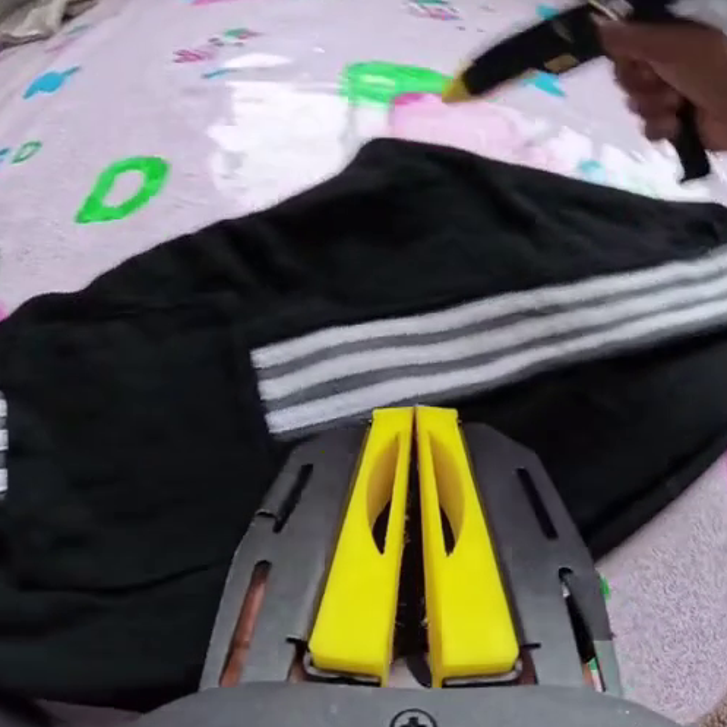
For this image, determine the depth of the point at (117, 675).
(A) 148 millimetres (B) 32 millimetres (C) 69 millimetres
(A) 148 millimetres
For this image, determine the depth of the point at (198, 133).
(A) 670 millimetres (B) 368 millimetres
(B) 368 millimetres
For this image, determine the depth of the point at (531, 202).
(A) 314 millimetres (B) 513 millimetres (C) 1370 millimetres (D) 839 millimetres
(A) 314 millimetres
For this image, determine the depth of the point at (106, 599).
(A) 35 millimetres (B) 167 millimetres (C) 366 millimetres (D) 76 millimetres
(B) 167 millimetres
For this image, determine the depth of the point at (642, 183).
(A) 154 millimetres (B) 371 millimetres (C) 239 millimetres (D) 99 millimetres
(B) 371 millimetres
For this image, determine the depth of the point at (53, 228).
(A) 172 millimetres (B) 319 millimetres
(B) 319 millimetres
